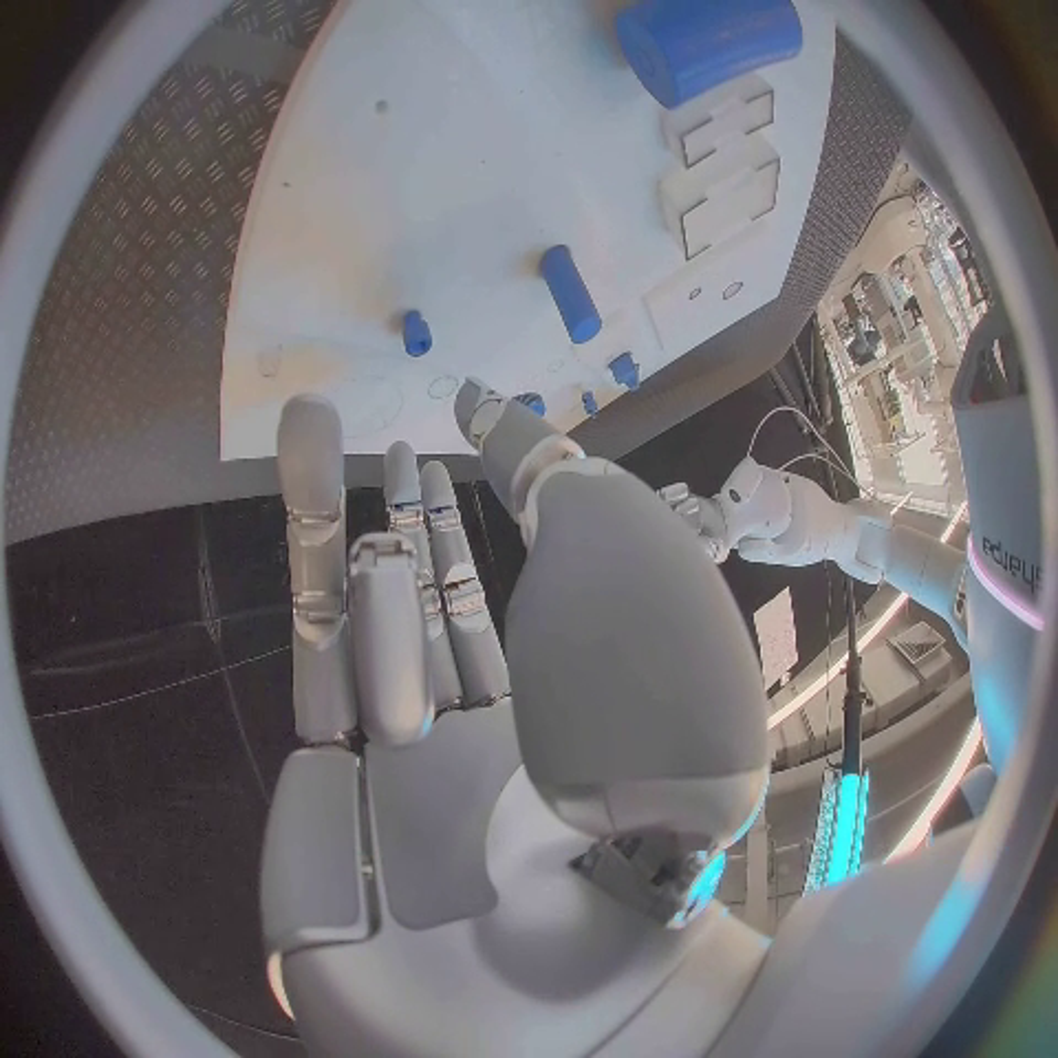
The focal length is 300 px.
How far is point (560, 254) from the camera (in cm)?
12.1
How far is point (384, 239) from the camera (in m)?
0.091
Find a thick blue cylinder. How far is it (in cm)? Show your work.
Pixel: (583, 320)
Opposite edges: (550, 250), (590, 339)
Apparent size = √((590 − 550)² + (339 − 250)²) = 98 px
Physical size ≈ 4.2 cm
Distance = focal length × physical size / apparent size = 300 × 4.2 / 98 = 12.9 cm
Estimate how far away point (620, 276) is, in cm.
16.3
